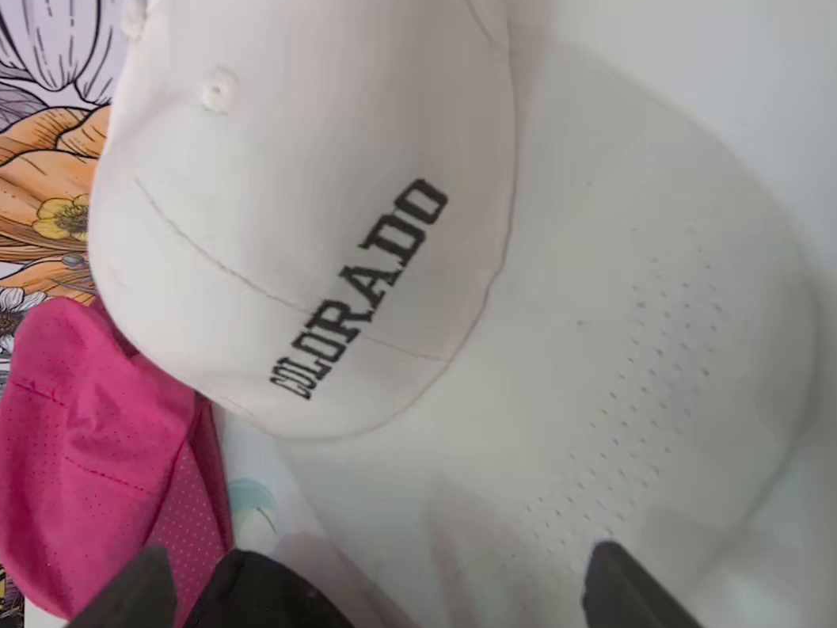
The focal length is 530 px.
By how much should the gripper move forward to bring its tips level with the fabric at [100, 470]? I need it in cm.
Close to 12.1 centimetres.
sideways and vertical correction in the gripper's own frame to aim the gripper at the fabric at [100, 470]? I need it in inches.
It's 5.3 inches left and 4.3 inches down.
